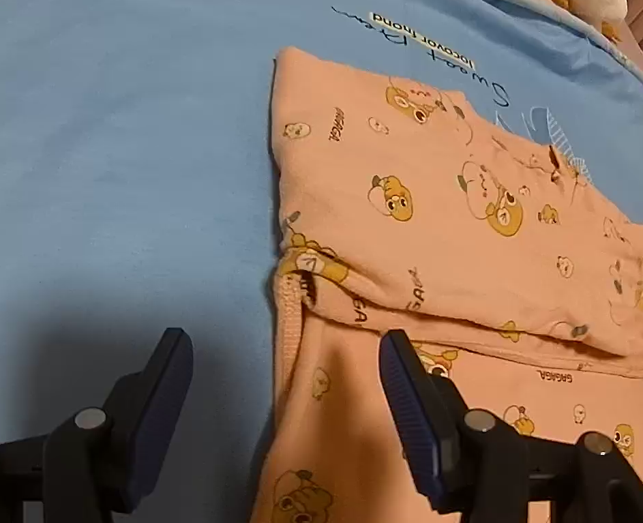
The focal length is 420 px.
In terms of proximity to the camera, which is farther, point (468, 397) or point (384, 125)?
point (384, 125)

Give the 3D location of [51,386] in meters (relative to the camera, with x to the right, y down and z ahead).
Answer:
(-0.084, 0.041, 0.108)

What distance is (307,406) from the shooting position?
13.9 centimetres

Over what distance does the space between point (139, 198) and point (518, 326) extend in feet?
0.615

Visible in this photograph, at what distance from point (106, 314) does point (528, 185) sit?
10.65 inches

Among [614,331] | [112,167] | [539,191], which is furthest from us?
[539,191]

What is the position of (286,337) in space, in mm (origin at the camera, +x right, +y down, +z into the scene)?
(-12, 27, 147)

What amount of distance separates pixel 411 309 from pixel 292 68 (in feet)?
0.473

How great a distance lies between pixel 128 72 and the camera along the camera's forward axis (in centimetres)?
17.5

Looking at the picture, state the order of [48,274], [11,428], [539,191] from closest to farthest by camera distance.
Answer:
[11,428]
[48,274]
[539,191]

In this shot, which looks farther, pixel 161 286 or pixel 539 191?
pixel 539 191

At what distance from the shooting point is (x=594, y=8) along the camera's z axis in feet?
1.371

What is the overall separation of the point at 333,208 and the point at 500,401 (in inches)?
4.68

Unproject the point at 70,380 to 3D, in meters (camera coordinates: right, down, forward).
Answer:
(-0.078, 0.039, 0.111)

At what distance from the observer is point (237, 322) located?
14.5 cm

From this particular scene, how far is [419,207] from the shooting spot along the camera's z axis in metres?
0.205

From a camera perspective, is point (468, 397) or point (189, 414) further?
point (468, 397)

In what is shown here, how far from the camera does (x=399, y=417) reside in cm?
10.0

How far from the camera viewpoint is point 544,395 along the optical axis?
0.191 m

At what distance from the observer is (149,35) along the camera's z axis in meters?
0.192

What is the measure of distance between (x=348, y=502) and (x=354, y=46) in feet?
0.882

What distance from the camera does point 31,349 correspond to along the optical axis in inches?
4.30

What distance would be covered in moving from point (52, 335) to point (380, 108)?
20.4 cm
